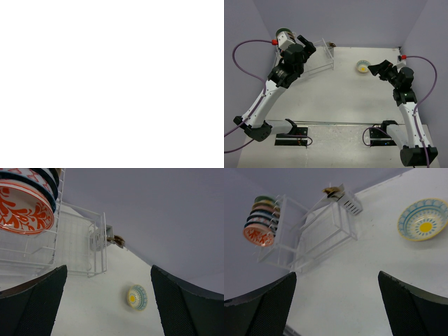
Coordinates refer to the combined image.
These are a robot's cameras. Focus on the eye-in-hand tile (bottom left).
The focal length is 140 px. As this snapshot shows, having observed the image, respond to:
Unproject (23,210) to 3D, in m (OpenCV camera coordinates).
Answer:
(-0.176, -0.083, 0.274)

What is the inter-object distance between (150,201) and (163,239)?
22.4 cm

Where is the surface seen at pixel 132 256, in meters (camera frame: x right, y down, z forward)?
(0.114, 0.026, 0.783)

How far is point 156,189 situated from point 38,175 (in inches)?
15.68

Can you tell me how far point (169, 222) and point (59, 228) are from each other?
1.557 ft

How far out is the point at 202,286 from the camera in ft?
2.713

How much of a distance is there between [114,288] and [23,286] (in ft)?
1.867

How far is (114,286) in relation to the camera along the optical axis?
64.2 centimetres

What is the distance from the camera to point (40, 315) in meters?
0.092

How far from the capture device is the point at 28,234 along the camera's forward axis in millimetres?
280

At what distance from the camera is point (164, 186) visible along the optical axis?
0.476 meters

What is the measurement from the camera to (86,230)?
66.1 cm

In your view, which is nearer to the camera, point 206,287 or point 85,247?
point 85,247

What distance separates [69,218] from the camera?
2.061 ft

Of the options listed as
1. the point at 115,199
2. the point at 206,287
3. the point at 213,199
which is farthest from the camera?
the point at 206,287

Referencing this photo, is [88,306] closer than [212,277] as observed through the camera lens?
Yes

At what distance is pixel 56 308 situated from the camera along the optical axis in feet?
0.381
